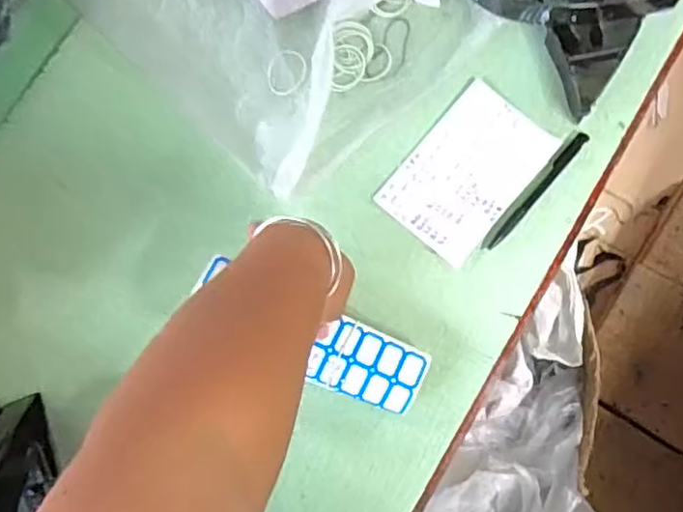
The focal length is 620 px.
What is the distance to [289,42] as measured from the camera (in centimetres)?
60.3

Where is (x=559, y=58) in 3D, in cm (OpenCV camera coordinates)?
(20.1, -18.2, 55.7)

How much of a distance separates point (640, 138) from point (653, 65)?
79.6 centimetres

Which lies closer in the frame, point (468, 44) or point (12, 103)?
point (468, 44)

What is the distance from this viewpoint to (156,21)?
627 millimetres

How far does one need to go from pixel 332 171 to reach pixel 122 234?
0.21 metres

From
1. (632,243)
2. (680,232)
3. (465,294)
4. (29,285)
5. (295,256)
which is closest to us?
(295,256)

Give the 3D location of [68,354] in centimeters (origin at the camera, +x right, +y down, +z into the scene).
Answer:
(-24.7, 9.0, 59.7)

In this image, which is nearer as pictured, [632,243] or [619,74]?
[619,74]

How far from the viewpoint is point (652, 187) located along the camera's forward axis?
1.28 m

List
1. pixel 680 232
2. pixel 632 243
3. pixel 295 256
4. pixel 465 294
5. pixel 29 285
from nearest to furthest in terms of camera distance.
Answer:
pixel 295 256 → pixel 465 294 → pixel 29 285 → pixel 680 232 → pixel 632 243

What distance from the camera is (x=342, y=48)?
1.987ft

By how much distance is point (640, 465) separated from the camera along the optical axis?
3.563ft

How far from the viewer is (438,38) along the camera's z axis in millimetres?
601

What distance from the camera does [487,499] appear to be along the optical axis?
752mm

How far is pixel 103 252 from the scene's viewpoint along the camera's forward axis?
62.0cm

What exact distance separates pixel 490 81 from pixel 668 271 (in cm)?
74.9

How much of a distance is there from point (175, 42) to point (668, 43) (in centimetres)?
47.4

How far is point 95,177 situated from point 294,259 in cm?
34.7

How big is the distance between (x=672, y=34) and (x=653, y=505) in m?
0.88

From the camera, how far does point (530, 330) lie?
73.4 cm

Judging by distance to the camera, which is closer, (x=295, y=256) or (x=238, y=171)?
(x=295, y=256)

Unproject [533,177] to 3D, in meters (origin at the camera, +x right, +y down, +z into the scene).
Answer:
(0.179, -0.073, 0.563)
